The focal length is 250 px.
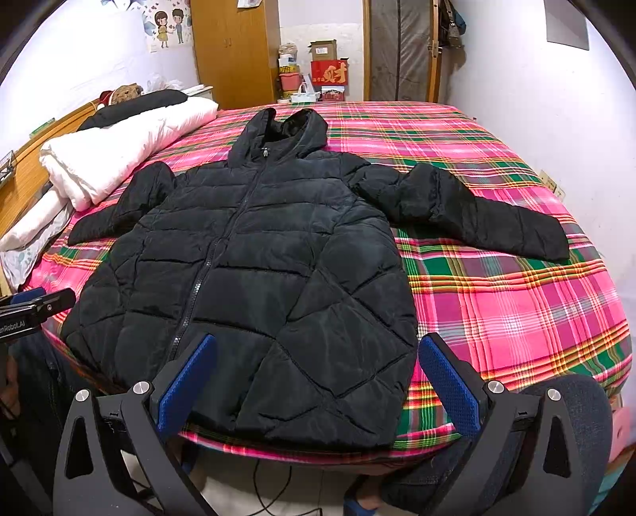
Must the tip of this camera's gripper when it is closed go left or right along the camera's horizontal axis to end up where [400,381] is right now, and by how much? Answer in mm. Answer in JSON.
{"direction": "right", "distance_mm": 73}

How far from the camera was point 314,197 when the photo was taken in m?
0.405

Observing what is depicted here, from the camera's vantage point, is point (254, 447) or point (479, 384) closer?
point (479, 384)

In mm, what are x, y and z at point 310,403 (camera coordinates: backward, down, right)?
(-182, 115, -5)

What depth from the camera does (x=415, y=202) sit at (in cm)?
34.2

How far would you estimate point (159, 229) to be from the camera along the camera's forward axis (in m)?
0.366

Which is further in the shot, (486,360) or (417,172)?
(417,172)

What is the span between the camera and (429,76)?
6.093ft

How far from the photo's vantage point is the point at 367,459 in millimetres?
174

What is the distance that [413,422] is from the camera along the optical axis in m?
0.183

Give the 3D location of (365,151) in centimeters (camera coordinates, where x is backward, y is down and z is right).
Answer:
(-60.3, -31.5, 13.4)

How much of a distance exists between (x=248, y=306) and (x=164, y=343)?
4.40 inches

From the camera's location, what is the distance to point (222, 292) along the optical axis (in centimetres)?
27.3

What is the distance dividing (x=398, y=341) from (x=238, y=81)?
273.3 centimetres

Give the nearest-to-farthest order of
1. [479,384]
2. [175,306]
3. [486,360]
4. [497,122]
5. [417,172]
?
[479,384] < [486,360] < [175,306] < [417,172] < [497,122]

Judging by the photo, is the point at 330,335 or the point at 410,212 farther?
the point at 410,212

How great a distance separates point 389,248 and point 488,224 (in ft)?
0.734

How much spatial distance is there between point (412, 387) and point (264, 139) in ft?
2.124

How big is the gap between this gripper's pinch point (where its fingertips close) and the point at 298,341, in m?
0.110

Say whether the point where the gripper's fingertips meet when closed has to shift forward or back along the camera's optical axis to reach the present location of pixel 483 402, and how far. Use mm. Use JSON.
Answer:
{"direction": "back", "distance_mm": 71}

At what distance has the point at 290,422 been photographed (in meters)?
0.172

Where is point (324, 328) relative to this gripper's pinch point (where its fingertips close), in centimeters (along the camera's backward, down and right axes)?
(-10.9, 2.4, 0.8)

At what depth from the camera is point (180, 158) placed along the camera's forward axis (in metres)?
0.716

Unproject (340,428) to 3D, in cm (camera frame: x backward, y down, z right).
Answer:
(-16.4, 12.9, 1.9)

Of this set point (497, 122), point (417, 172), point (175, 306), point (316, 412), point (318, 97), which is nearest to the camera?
point (316, 412)

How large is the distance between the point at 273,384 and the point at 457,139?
33.77 inches

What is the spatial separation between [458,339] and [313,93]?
272.5 centimetres
